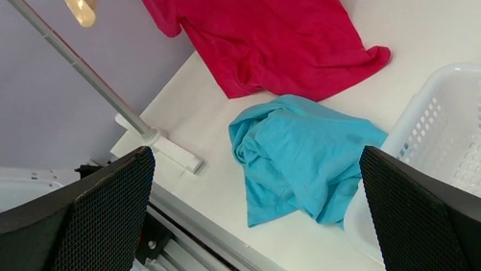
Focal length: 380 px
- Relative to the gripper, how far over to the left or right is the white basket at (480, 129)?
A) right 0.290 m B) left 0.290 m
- A)
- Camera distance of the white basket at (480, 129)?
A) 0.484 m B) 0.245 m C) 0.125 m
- A)
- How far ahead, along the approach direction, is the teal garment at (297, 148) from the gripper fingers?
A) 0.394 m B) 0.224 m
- B)
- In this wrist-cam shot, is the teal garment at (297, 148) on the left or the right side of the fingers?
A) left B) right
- B)
